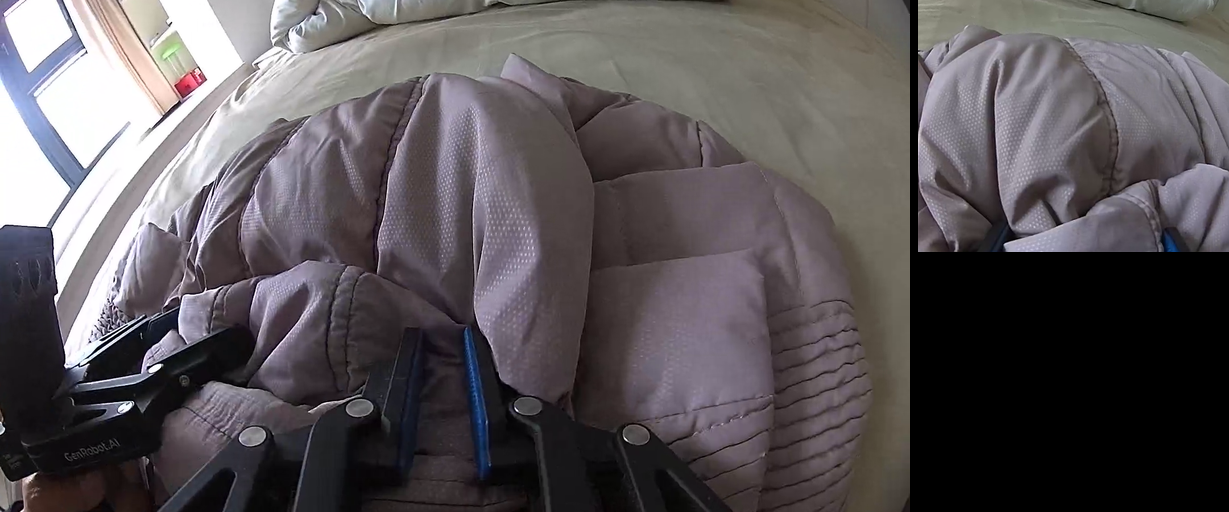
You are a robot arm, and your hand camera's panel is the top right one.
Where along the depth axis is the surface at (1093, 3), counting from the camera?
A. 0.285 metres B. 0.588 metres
B
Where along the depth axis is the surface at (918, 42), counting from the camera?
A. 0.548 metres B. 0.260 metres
B
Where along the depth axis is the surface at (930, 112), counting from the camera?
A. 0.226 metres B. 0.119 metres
B
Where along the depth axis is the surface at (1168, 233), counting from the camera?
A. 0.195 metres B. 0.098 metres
B
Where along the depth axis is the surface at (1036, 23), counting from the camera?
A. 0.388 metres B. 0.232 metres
A
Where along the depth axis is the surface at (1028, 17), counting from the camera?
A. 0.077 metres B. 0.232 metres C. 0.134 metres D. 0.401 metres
D
